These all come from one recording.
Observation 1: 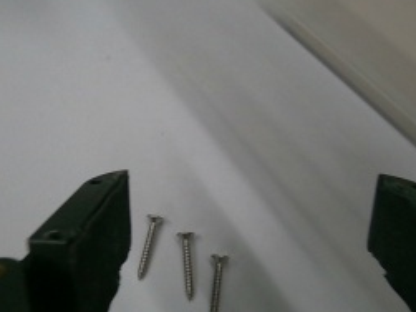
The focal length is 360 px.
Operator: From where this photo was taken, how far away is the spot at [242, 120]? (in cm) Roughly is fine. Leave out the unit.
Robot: 16
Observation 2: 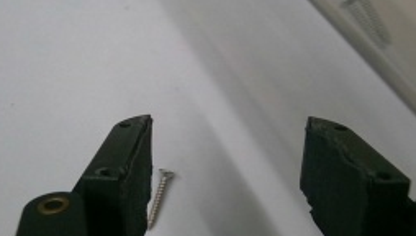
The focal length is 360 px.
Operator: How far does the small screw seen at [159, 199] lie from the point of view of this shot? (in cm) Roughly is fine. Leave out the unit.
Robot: 15
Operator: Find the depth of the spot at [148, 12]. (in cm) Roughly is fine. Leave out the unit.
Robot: 18
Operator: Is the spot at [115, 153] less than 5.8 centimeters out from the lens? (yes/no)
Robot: no
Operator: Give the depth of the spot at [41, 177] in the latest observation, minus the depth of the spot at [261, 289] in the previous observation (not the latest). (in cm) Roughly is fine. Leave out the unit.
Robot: 2
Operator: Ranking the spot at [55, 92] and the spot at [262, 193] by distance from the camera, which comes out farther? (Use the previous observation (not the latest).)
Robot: spot at [55, 92]
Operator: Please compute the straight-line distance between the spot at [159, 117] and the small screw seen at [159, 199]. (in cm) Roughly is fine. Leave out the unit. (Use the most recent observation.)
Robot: 4
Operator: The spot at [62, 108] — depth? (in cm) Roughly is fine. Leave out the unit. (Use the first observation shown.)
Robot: 17
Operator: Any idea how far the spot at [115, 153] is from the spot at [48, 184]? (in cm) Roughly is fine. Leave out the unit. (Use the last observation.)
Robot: 9
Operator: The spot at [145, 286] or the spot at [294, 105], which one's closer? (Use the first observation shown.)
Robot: spot at [145, 286]
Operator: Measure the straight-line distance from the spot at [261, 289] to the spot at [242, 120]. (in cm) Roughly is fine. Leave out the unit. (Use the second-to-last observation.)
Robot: 7
